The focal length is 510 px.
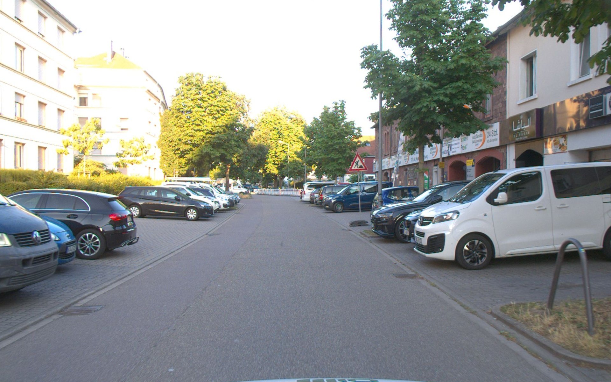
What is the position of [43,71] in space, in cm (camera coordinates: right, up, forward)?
(-1940, 810, 3736)

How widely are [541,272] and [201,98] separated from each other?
1235 inches

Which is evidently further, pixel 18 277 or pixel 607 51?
pixel 18 277

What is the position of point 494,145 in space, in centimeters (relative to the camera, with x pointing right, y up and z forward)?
(849, 188, 2374)

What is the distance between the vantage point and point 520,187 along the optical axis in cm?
1161

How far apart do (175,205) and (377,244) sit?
1275cm

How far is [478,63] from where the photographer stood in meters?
15.7

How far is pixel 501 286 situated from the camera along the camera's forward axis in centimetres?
812

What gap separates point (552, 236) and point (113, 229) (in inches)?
358

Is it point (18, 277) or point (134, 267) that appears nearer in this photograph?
point (18, 277)

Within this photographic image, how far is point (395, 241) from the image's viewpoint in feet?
49.4

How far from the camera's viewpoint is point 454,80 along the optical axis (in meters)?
16.7

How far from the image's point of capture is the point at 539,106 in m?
19.3

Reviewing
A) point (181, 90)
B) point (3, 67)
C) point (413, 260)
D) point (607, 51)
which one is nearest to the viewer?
point (607, 51)

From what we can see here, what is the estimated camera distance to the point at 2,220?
21.6 feet

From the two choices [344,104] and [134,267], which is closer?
[134,267]

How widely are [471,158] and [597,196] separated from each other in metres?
17.0

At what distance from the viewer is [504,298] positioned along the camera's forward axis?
7.25 meters

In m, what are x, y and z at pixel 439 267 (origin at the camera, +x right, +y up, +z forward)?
(2.57, -1.50, 10.21)

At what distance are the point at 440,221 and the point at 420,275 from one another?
1225 millimetres

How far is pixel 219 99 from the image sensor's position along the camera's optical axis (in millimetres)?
36486

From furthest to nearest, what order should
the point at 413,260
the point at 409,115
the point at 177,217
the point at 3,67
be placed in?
the point at 3,67
the point at 177,217
the point at 409,115
the point at 413,260

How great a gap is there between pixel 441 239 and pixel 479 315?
359cm
